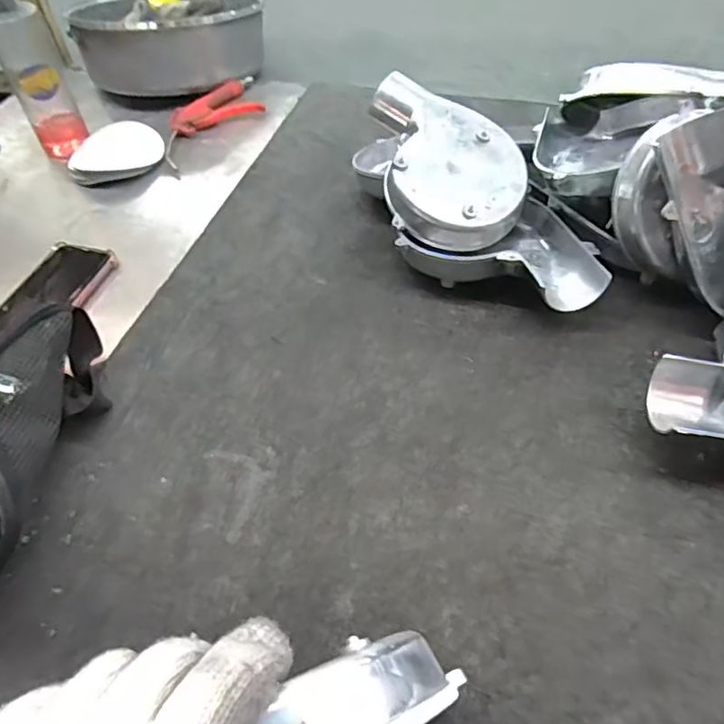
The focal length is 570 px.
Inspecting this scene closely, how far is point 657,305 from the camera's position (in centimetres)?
51.4

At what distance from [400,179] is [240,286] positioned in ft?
0.63

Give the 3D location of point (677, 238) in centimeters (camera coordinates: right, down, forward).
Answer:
(26.4, -10.3, 48.1)

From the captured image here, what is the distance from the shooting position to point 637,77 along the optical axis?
0.56m

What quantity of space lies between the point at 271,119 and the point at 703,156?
0.55 meters

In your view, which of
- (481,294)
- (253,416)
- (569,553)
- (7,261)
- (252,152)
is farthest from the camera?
(252,152)

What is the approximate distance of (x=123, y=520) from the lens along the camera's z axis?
426 mm

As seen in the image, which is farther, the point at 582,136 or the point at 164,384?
the point at 582,136

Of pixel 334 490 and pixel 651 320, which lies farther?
pixel 651 320

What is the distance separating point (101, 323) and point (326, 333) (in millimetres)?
229

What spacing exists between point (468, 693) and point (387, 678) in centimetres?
16.9

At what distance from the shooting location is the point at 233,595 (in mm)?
384

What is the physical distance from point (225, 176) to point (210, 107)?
14.4cm

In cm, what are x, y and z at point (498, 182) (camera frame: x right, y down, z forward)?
(13.1, -17.2, 55.1)

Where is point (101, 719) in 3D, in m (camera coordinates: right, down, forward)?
(-0.075, 0.104, 0.164)

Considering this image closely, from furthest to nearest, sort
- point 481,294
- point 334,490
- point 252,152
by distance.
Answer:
point 252,152 → point 481,294 → point 334,490

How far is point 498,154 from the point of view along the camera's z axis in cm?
56.8

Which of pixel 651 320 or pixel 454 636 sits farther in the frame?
pixel 651 320

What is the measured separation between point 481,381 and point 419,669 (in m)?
0.29

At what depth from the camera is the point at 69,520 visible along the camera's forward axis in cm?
42.9

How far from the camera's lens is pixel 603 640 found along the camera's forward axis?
34.9 centimetres

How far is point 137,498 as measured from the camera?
0.43 meters

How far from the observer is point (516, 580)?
377mm
